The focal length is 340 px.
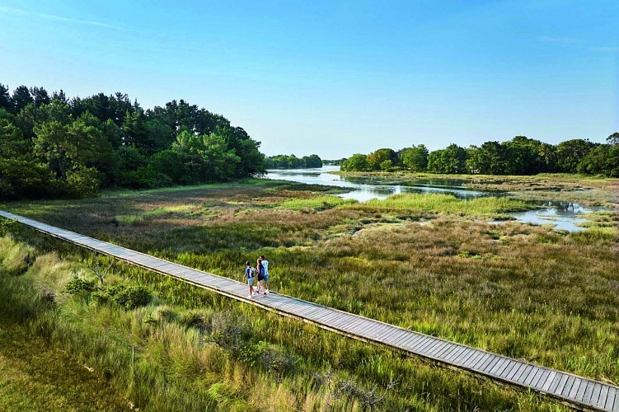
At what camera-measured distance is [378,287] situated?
12.8 m

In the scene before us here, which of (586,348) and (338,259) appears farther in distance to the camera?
(338,259)

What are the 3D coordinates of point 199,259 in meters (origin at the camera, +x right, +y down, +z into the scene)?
(-5.29, 2.55, 16.20)

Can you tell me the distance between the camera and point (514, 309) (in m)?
10.8

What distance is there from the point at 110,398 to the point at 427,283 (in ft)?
36.8

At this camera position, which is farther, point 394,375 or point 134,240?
point 134,240

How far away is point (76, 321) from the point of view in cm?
955

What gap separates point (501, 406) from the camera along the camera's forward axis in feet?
20.9

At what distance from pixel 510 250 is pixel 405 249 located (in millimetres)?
6402

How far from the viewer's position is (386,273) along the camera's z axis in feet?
50.0

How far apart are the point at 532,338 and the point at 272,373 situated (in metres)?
6.80

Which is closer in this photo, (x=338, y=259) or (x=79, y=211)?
(x=338, y=259)

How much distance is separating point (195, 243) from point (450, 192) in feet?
169

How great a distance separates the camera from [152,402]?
249 inches

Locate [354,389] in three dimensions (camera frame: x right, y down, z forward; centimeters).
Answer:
(84, 338, 624)

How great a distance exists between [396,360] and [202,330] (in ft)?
16.5

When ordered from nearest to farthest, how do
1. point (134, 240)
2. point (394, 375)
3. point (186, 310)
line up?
point (394, 375) → point (186, 310) → point (134, 240)

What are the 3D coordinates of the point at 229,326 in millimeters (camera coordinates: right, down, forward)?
(-1996, 3015, 8445)

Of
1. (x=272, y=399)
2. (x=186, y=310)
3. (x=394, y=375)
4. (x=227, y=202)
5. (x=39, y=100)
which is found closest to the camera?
(x=272, y=399)

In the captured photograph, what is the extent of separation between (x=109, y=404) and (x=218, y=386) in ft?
6.68

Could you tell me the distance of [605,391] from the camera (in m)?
6.46

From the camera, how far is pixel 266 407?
19.6 ft

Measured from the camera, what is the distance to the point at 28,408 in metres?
6.00
